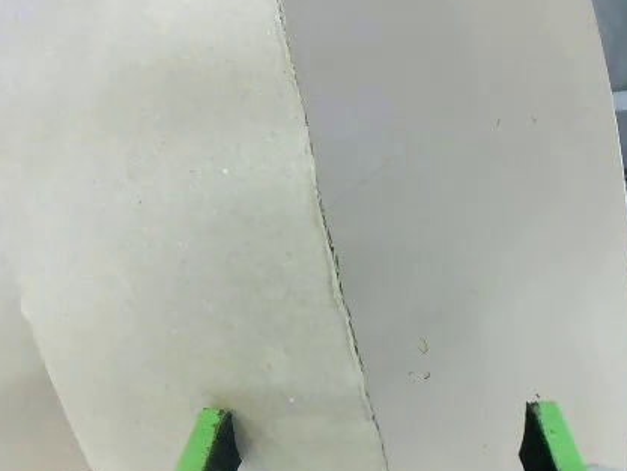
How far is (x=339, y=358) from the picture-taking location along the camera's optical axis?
0.413 ft

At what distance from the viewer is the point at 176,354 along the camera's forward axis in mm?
139

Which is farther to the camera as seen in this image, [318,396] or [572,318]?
[572,318]

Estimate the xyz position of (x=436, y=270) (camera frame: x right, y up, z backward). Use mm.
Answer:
(79, -22, -344)

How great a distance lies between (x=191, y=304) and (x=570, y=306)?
34.8 centimetres

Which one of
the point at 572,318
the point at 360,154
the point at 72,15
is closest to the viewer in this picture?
the point at 72,15

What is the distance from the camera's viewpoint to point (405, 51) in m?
0.323

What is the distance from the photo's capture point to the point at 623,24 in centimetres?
150.5

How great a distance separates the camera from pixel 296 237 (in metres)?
0.122

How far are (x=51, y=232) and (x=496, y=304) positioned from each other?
30.4cm

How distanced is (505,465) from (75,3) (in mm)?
417

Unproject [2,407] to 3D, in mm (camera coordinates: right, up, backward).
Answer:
(-176, -92, -259)

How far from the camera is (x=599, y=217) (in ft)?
1.289

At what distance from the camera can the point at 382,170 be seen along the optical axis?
32.5cm

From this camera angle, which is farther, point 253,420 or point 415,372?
point 415,372

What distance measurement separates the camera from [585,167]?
38.3cm

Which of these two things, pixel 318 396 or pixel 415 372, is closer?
pixel 318 396

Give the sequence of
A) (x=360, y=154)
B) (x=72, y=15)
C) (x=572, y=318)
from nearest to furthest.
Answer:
(x=72, y=15), (x=360, y=154), (x=572, y=318)

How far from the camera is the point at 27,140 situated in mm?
141

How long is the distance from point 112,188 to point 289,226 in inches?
1.94

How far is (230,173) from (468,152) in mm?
255

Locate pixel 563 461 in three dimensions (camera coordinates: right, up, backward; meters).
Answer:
(0.053, -0.049, -0.101)
